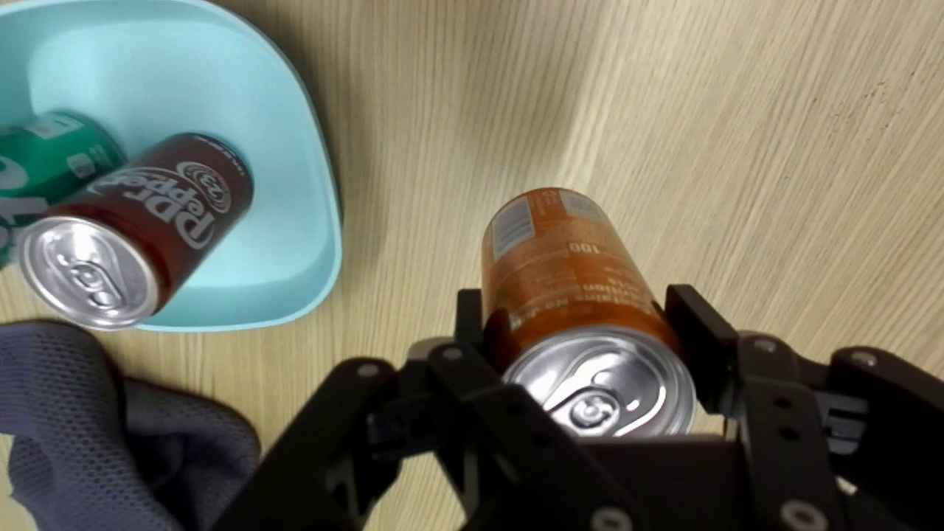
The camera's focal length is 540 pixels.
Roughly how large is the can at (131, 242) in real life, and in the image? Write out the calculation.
Actual size ≈ 11.2 cm
Opposite edges: (42, 298), (248, 169)
Apparent size = √((248 - 42)² + (298 - 169)²) = 243 px
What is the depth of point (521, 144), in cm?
29.8
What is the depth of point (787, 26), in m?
0.26
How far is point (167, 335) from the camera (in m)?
0.38
